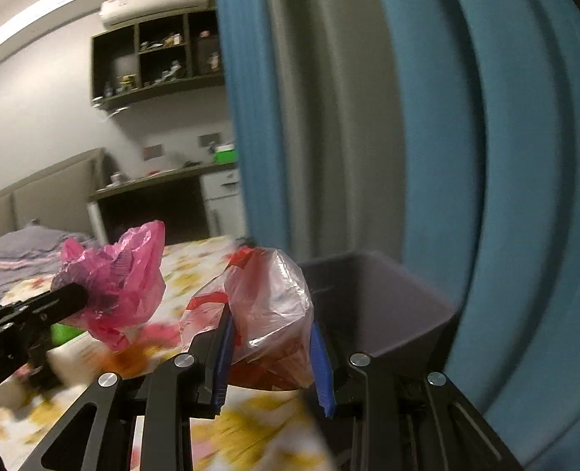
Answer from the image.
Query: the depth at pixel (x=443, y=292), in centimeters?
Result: Maybe 31.0 centimeters.
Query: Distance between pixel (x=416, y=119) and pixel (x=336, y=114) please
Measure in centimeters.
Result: About 18.4 centimeters.
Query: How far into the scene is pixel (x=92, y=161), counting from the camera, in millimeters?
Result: Around 1397 millimeters.
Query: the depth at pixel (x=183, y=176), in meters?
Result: Its depth is about 1.338 meters.
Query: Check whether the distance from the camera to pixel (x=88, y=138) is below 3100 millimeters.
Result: yes
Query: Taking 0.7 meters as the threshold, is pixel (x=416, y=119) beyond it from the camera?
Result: no
